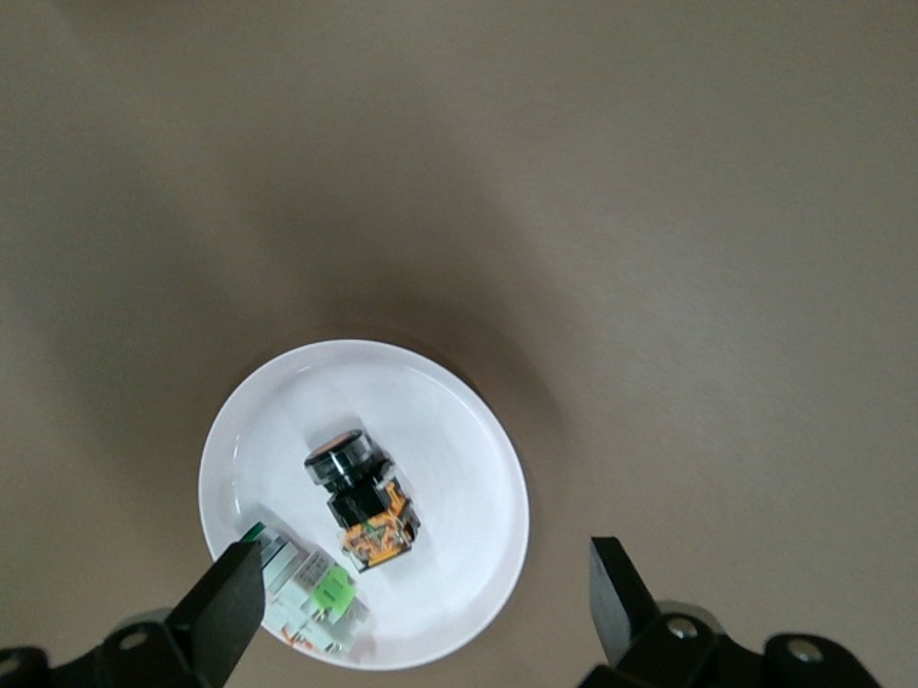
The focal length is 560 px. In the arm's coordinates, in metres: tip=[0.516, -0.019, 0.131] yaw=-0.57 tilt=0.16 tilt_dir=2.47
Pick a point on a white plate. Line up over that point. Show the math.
White plate: pixel (459, 443)
Where the gripper would land: (479, 434)
Gap right in the image ≈ -0.011 m
Gap up in the image ≈ -0.006 m
Image right, in the arm's axes = (cos(yaw), sin(yaw)) = (cos(-0.57), sin(-0.57)) = (0.842, -0.540)
Image up, in the arm's axes = (-sin(yaw), cos(yaw)) = (0.540, 0.842)
Move = gap right × image right + gap up × image up = -0.011 × (0.842, -0.540) + (-0.006) × (0.540, 0.842) = (-0.013, 0.001) m
Target = tip + move = (0.516, -0.019) + (-0.013, 0.001) = (0.503, -0.018) m
Length of the move = √((-0.013)² + 0.001²) = 0.013 m
Lined up already (within 0.02 m)? 0.013 < 0.02, so yes
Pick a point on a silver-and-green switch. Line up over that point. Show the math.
Silver-and-green switch: pixel (309, 596)
Where the gripper would land: (479, 434)
Gap right in the image ≈ -0.089 m
Gap up in the image ≈ -0.085 m
Image right, in the arm's axes = (cos(yaw), sin(yaw)) = (cos(-0.57), sin(-0.57)) = (0.842, -0.540)
Image up, in the arm's axes = (-sin(yaw), cos(yaw)) = (0.540, 0.842)
Move = gap right × image right + gap up × image up = -0.089 × (0.842, -0.540) + (-0.085) × (0.540, 0.842) = (-0.121, -0.024) m
Target = tip + move = (0.516, -0.019) + (-0.121, -0.024) = (0.395, -0.043) m
Length of the move = √((-0.121)² + (-0.024)²) = 0.123 m
Lined up already (within 0.02 m)? 0.123 ≥ 0.02, so no
